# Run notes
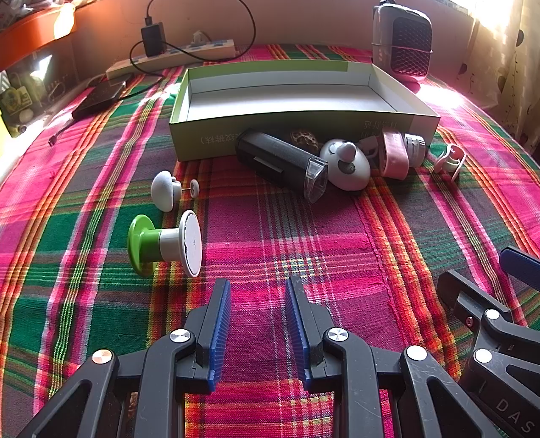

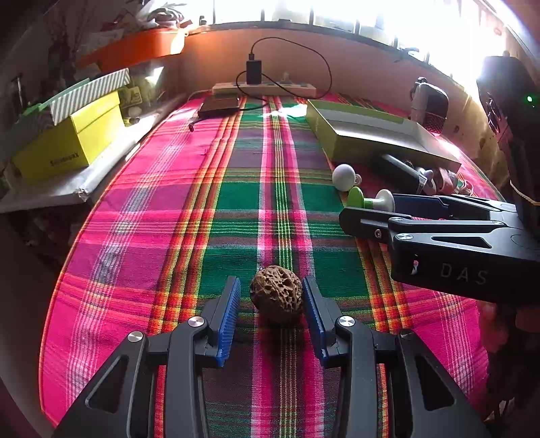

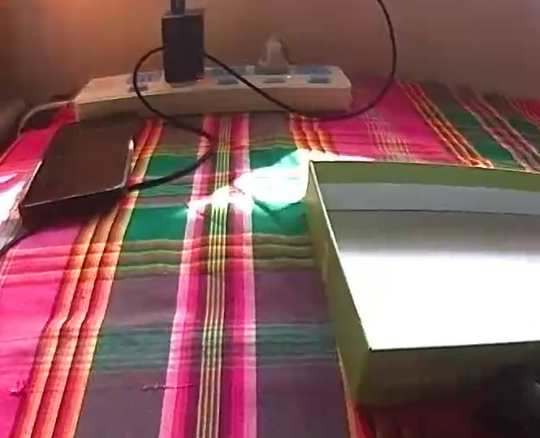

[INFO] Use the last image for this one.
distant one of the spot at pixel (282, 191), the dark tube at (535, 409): the spot at pixel (282, 191)
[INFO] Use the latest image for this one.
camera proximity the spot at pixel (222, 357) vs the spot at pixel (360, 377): the spot at pixel (360, 377)
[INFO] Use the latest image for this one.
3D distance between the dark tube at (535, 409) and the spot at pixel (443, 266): 4.5 in
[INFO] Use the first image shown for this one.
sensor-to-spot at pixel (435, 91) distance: 13.7 in
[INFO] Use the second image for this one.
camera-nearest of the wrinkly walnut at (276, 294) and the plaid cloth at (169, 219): the wrinkly walnut
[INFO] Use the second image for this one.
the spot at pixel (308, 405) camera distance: 3.1 in
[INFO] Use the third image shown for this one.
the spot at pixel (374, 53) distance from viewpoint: 21.8 in
